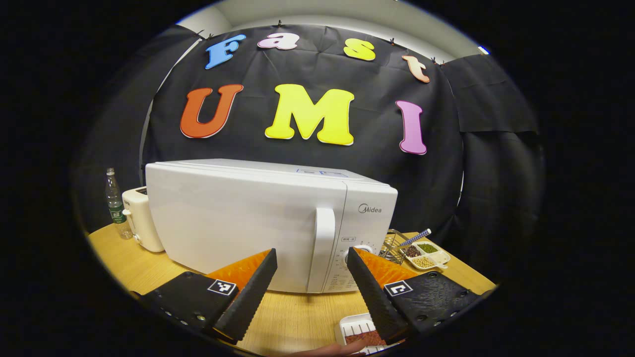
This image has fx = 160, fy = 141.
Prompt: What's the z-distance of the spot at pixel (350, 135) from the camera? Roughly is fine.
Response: 0.60 m.

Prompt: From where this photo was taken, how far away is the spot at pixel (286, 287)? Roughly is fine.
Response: 0.21 m.

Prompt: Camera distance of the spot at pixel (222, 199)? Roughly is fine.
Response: 0.17 m.

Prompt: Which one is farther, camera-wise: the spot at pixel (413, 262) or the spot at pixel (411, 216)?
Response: The spot at pixel (411, 216).

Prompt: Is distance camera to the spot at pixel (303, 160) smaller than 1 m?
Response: Yes.

